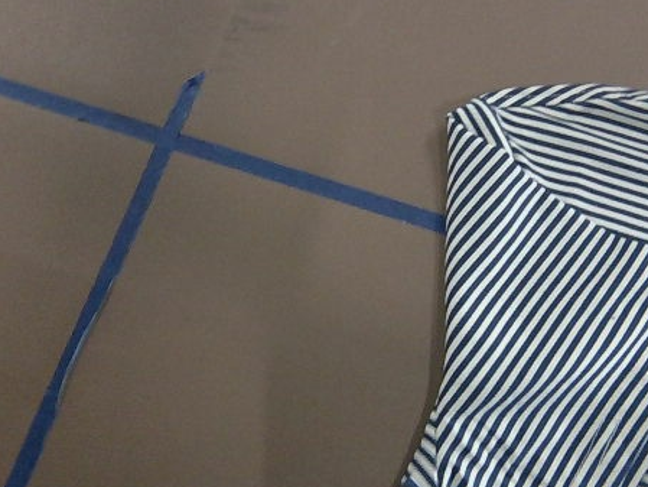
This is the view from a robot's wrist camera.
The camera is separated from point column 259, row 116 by 364 mm.
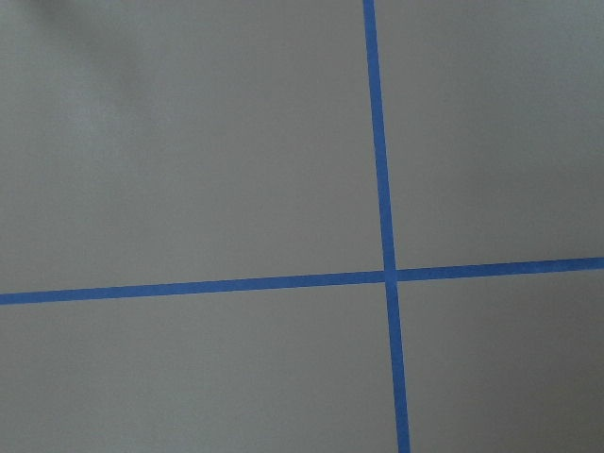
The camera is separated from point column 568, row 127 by 372 mm.
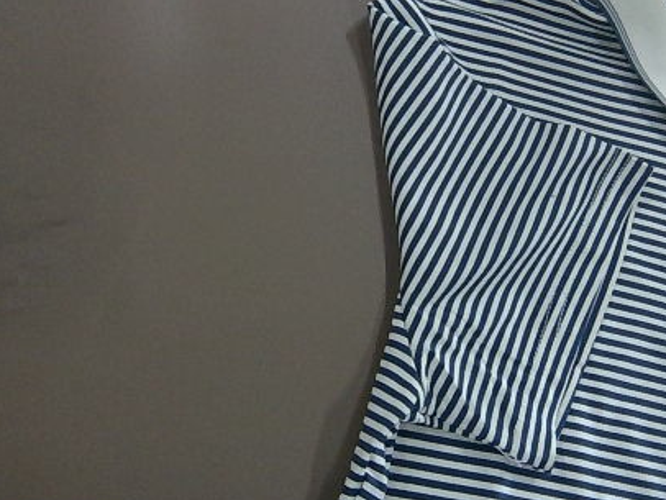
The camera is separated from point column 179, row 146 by 343 mm.
